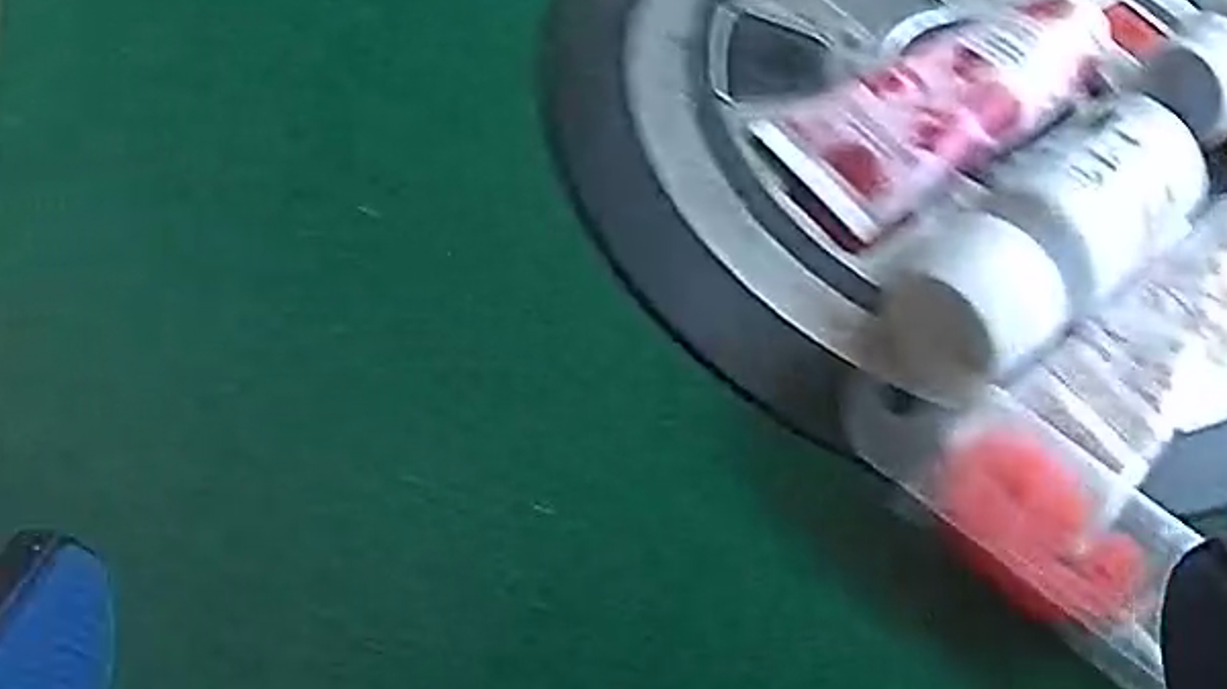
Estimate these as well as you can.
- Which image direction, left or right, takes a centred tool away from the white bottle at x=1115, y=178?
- left
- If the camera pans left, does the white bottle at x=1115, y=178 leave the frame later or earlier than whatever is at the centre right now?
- earlier
